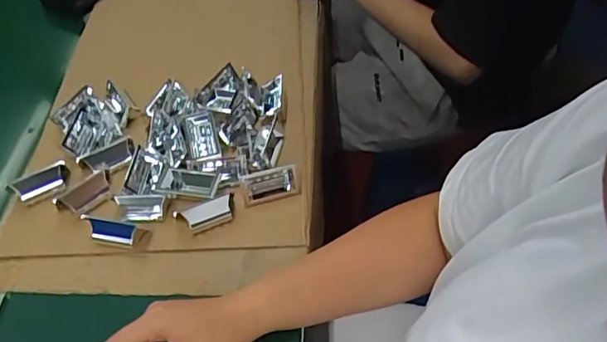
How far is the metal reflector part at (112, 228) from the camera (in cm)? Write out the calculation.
Edge pixels: (80, 218), (136, 229)
True size ≈ 5.9 cm
Apparent size = sqrt((136 - 80)^2 + (229 - 218)^2) = 57 px
Focal length ≈ 510 px
Distance from the camera = focal length * true size / apparent size = 510 * 5.9 / 57 = 52.8 cm
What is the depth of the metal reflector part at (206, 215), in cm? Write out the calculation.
Edge pixels: (173, 216), (233, 195)
True size ≈ 6.7 cm
Apparent size = sqrt((233 - 173)^2 + (216 - 195)^2) = 64 px
Distance from the camera = focal length * true size / apparent size = 510 * 6.7 / 64 = 53.4 cm
